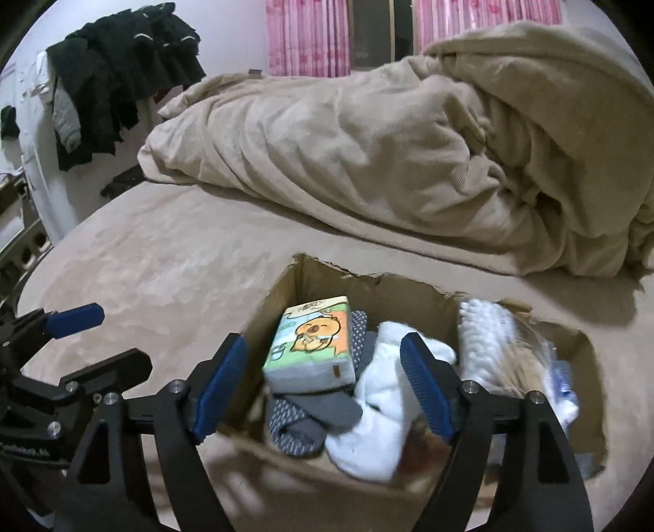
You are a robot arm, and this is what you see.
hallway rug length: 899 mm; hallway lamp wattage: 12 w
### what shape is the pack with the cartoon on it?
a rectangular block

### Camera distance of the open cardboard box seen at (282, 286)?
16.1 cm.

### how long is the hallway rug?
899 mm

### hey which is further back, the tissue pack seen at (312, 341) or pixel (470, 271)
Pixel (470, 271).

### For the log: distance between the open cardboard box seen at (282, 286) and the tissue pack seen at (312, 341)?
4.7 cm.

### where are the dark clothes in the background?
the dark clothes are hanging against the white wall next to the bed.

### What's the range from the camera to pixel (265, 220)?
34.7 cm.

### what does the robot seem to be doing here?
it seems to be sorting socks and other small items into or out of a cardboard box on a bed.

